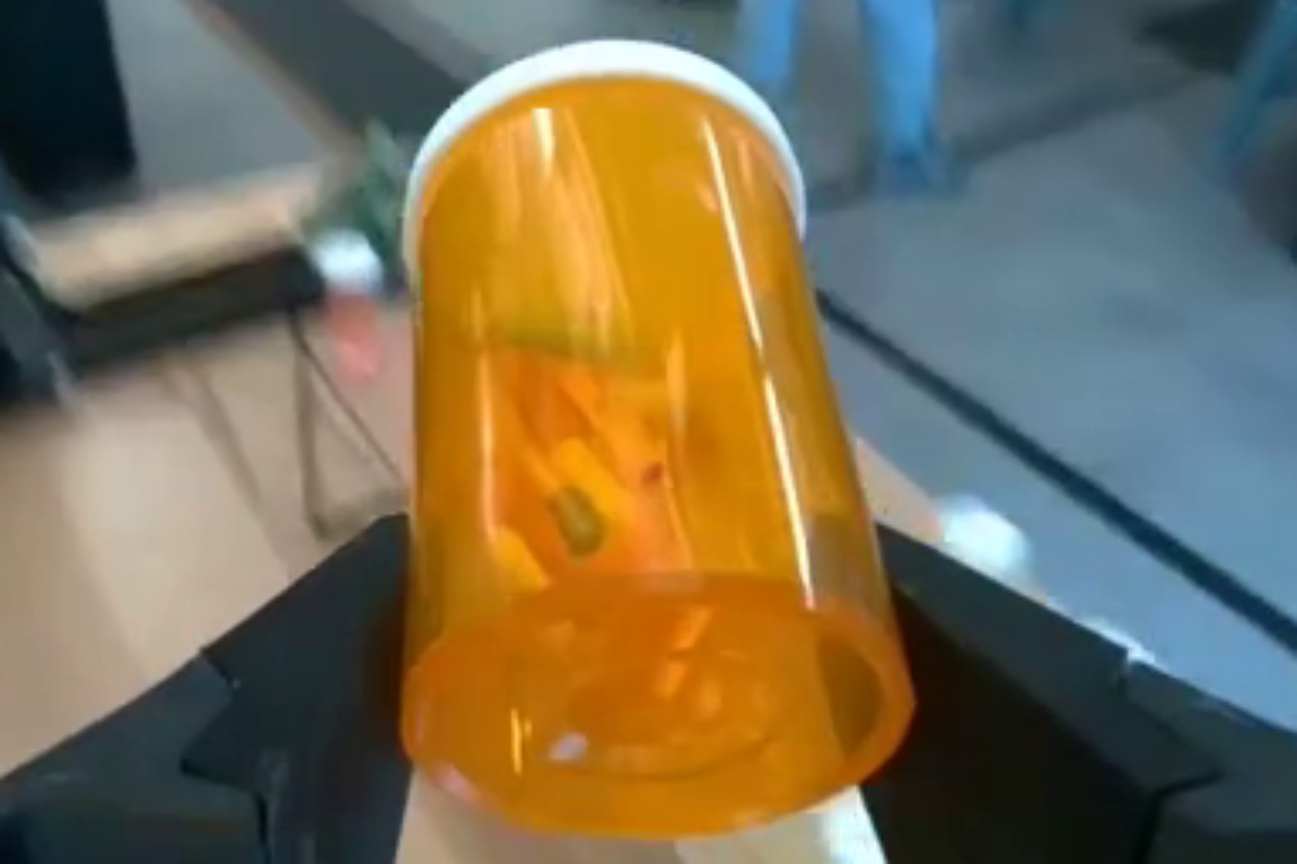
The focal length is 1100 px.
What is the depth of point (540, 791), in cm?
9.4
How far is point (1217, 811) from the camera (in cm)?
5.5
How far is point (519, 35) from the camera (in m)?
3.474
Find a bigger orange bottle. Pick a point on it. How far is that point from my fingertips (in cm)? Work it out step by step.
Where the fingertips would meet: at (610, 571), depth ≈ 10.9 cm
Bigger orange bottle: at (638, 428), depth ≈ 8.9 cm
Ahead = object depth − fingertip depth = 8.9 − 10.9 = -2.0 cm
Right of the fingertips ≈ 0.0 cm
Down from the fingertips ≈ -1.5 cm
Distance = √(ahead² + right² + down²) = √((-2.0)² + 0.0² + (-1.5)²) = 2.5 cm
